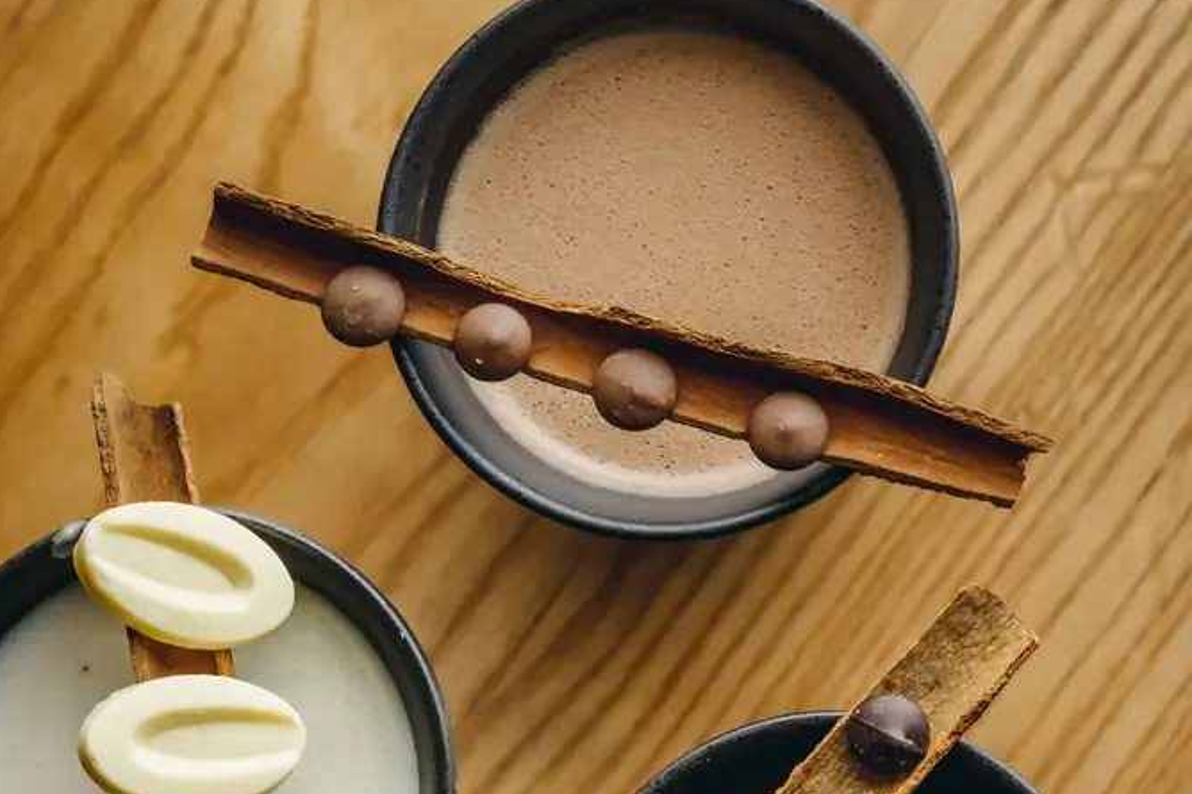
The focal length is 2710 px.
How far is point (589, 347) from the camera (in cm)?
36.7
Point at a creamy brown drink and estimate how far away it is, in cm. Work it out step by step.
Location: (682, 227)
Edges: (447, 252), (900, 202)
Span in the image = √((900 - 447)² + (252 - 202)²) = 456 px
Real span ≈ 6.6 cm
Distance = focal length × real span / span in the image = 2710 × 6.6 / 456 = 39.2 cm
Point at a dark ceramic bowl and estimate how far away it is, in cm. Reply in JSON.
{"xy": [948, 784], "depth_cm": 38.0}
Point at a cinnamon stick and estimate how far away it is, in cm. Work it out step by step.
Location: (591, 334)
Edges: (213, 220), (1019, 470)
Span in the image = √((1019 - 213)² + (470 - 220)²) = 844 px
Real span ≈ 11.4 cm
Distance = focal length × real span / span in the image = 2710 × 11.4 / 844 = 36.6 cm
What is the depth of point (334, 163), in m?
0.40
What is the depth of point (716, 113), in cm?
39.5
